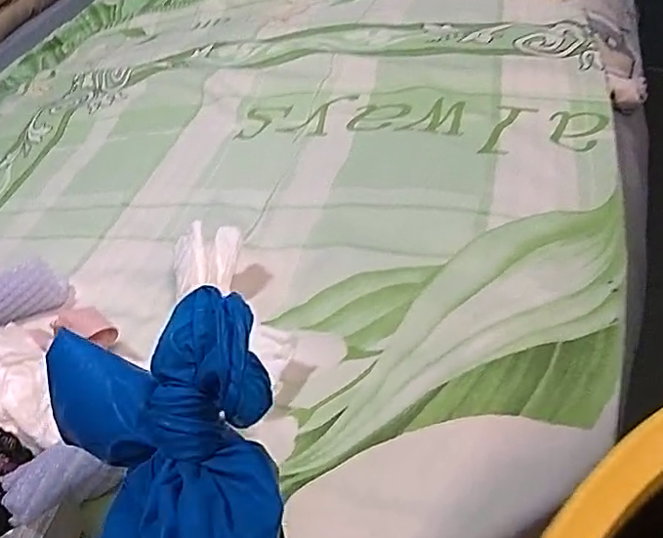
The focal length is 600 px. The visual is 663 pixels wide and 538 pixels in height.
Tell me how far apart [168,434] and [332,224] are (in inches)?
12.83

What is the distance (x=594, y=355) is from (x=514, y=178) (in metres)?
0.157

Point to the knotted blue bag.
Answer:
[205,477]

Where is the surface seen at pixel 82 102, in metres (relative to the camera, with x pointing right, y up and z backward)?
(-0.335, 0.247, -0.773)

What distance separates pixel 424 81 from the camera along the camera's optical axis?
1.798ft

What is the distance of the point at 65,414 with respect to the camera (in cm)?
12.1

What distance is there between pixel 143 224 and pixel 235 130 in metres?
0.139

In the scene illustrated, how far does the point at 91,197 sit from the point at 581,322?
18.27 inches

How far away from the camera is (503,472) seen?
263 mm

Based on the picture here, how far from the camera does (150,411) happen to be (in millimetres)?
113

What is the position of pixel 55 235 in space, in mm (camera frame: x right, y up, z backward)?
(-262, 39, -534)

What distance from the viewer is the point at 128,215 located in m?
0.518

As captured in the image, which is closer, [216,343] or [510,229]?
[216,343]

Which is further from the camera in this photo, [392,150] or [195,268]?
[392,150]

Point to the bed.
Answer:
(410, 136)

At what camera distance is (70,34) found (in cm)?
110.6

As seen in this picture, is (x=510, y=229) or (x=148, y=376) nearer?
(x=148, y=376)

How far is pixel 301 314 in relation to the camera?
1.210 feet

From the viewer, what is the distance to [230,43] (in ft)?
2.505
